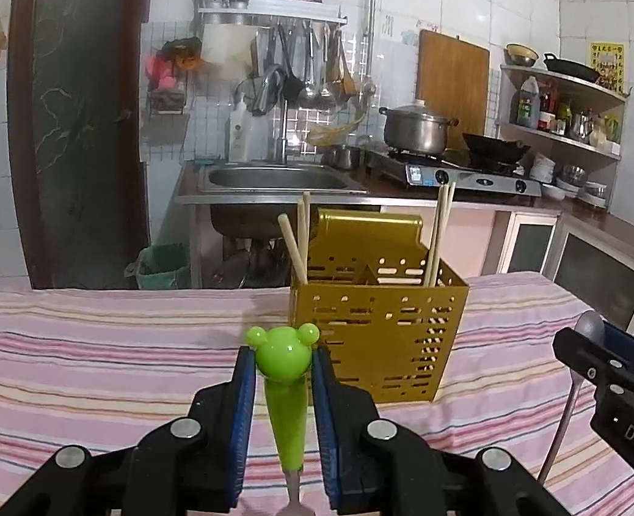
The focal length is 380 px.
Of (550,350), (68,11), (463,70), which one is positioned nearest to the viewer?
(550,350)

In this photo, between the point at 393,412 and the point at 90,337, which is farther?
the point at 90,337

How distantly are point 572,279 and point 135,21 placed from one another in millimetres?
2105

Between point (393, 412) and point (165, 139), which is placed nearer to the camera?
point (393, 412)

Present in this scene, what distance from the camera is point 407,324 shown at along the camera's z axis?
12.37 inches

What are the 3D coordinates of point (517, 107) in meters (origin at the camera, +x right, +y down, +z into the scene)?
(1.086, -0.797, 1.706)

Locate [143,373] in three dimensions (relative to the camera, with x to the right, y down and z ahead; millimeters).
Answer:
(-171, 116, 335)

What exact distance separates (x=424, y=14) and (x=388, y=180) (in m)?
0.90

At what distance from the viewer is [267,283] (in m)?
1.50

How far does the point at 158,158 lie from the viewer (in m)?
1.42

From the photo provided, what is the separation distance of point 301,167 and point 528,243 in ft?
3.26

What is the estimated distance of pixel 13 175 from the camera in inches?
48.89

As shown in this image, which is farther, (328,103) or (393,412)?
(328,103)

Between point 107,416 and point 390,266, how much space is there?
30.6cm

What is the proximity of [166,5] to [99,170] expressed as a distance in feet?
2.46

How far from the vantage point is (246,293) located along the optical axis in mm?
502

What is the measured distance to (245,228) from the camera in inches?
45.11

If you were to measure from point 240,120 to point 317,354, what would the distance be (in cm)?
143.0

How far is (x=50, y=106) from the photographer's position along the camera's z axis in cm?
119.5

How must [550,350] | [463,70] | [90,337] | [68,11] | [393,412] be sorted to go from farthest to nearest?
[463,70] → [68,11] → [550,350] → [90,337] → [393,412]

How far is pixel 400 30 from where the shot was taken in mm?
1471

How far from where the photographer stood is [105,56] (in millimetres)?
1192

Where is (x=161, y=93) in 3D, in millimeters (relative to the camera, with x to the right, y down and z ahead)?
(-565, -617, 1226)
